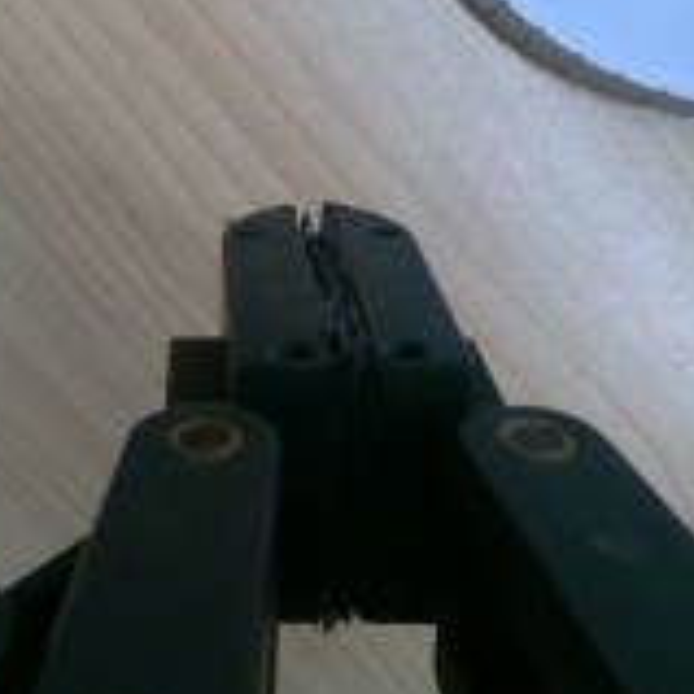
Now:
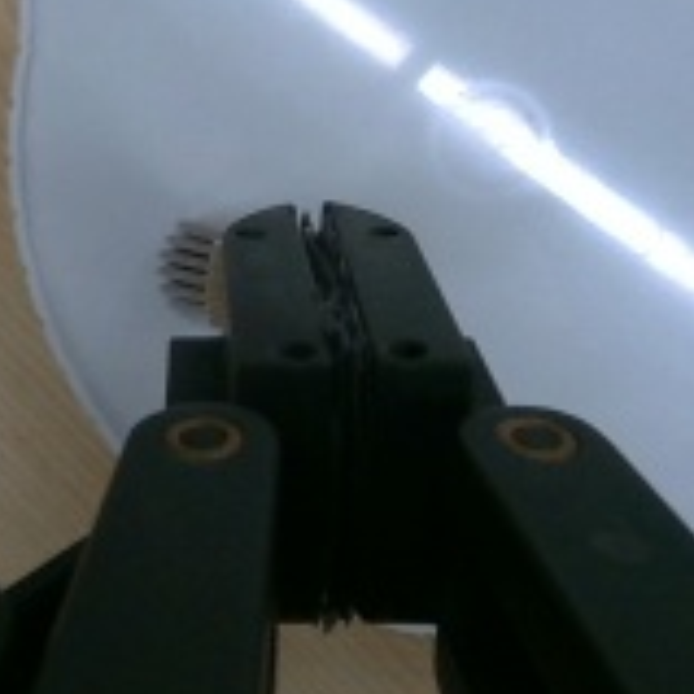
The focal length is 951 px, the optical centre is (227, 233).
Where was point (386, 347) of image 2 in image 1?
on the gripper
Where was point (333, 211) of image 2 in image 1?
on the gripper
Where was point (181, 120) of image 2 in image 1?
out of view
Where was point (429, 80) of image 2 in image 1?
out of view
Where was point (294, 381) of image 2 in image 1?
on the gripper
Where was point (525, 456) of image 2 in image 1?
on the gripper
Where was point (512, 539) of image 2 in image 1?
on the gripper
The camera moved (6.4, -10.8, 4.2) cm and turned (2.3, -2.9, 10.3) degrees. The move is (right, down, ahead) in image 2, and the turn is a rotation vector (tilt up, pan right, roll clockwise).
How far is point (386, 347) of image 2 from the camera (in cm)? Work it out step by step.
In image 1: it moves with the camera, so can't triangulate
Depth by eye ≈ 8.5 cm
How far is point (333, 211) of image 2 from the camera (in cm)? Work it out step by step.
In image 1: it moves with the camera, so can't triangulate
Depth by eye ≈ 12.6 cm
